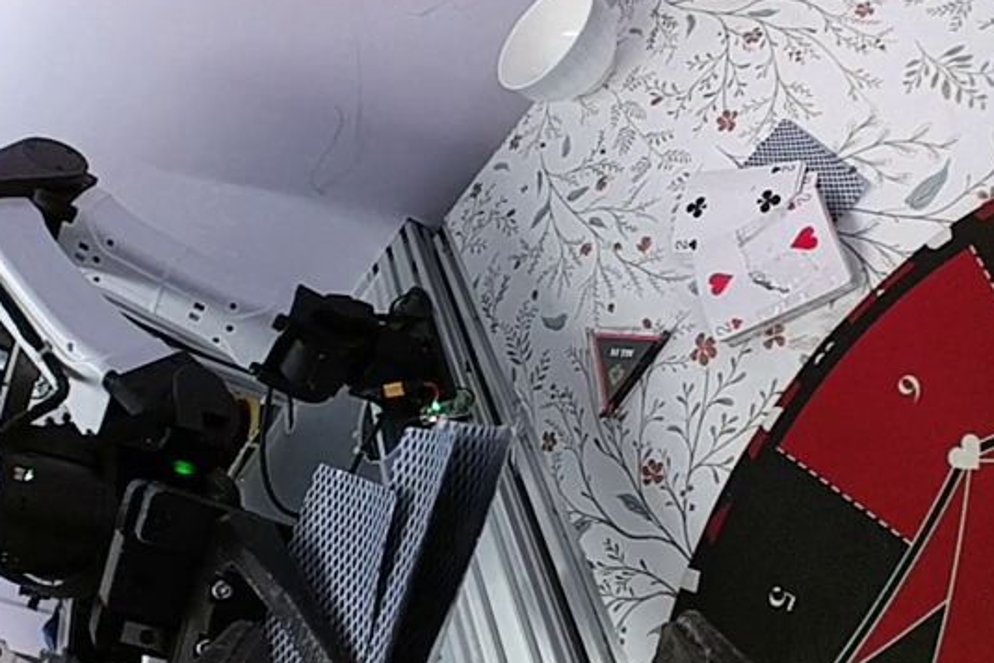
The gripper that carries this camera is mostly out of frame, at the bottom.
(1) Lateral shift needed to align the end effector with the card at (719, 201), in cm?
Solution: Just about 16.3 centimetres to the right.
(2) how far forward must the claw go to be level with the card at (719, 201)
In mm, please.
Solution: Close to 300 millimetres.
